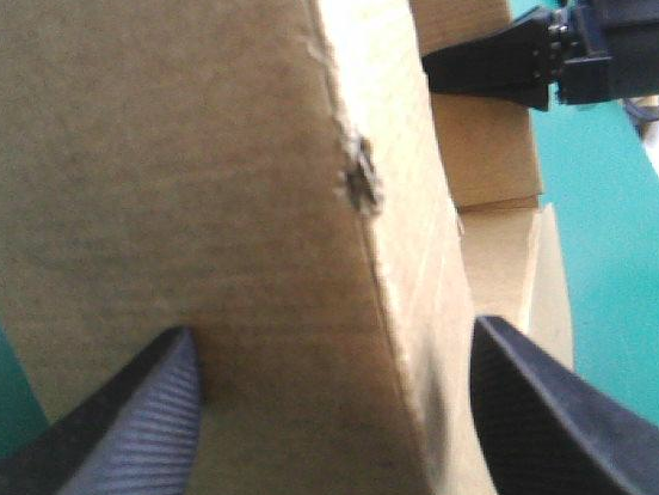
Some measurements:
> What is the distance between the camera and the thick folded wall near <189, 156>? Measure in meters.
0.101 meters
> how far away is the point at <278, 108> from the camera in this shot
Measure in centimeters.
9.2 centimeters
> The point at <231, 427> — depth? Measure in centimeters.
12.6 centimeters
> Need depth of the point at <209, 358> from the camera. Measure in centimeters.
11.9 centimeters
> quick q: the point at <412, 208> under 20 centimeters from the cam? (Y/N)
Y
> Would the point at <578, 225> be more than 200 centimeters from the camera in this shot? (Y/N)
N
